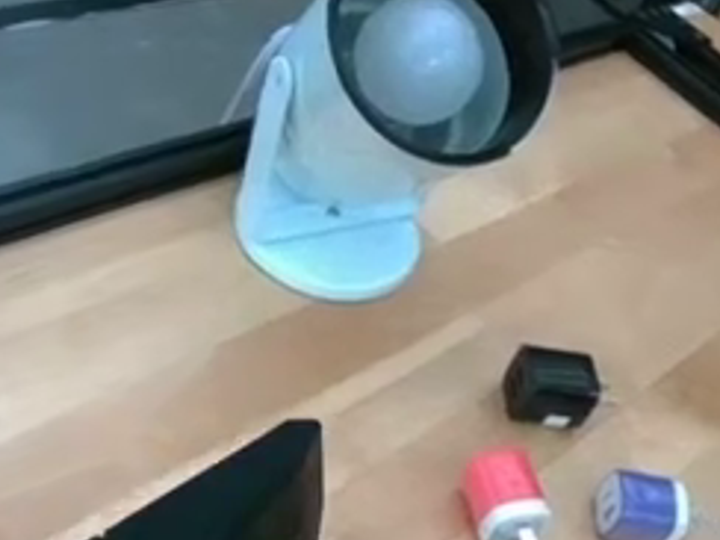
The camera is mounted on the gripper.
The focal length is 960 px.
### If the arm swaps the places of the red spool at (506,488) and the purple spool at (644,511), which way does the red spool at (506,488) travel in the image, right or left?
right

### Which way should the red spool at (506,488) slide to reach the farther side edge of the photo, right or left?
left

